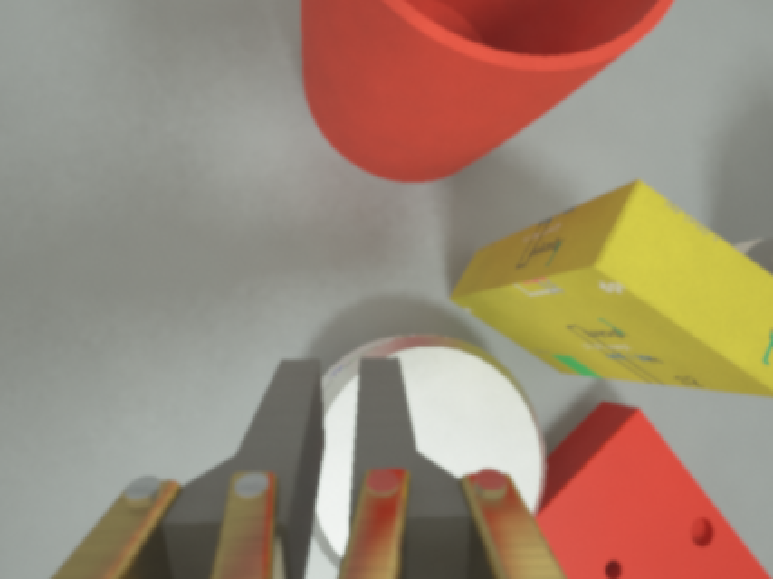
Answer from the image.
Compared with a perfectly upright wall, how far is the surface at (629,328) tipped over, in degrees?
0
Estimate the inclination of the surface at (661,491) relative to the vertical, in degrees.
90
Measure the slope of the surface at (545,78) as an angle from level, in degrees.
89
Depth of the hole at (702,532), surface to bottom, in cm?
0.4
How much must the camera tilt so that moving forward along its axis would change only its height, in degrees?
13
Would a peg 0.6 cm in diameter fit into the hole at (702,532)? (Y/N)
Y
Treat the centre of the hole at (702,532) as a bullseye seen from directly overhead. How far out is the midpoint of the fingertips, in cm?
15.7
